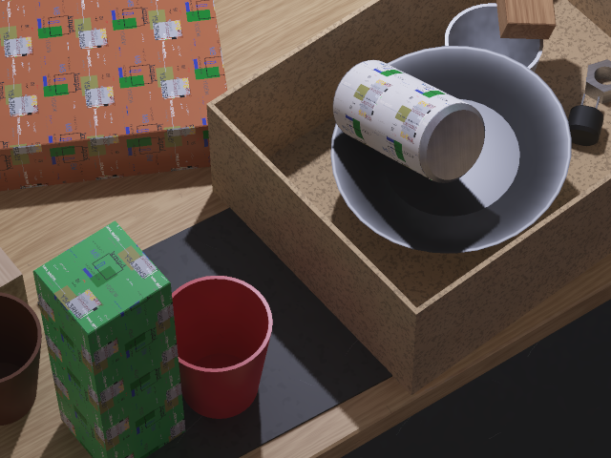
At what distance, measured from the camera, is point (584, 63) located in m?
1.99

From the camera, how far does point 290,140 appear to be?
1940mm

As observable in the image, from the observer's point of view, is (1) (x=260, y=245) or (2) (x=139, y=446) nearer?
(2) (x=139, y=446)

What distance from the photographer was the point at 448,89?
1.88 meters

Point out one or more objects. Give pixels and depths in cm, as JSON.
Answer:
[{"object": "cup", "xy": [221, 340], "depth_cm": 180.6}, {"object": "can", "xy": [409, 120], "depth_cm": 175.8}]

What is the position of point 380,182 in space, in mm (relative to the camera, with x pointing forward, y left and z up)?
(1846, -61, 38)

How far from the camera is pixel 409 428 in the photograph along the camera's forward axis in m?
2.85

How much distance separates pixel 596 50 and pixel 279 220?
0.36m

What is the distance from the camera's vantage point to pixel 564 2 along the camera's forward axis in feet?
6.67

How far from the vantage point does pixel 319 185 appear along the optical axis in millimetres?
1917

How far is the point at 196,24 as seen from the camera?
76.67 inches

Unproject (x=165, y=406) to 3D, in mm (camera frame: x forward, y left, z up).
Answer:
(1731, 107, -136)

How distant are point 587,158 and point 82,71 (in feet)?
1.44

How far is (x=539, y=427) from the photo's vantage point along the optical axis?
112.32 inches

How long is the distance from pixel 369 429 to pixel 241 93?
0.959ft

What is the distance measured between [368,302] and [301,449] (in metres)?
0.13

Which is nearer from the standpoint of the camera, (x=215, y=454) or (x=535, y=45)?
(x=215, y=454)
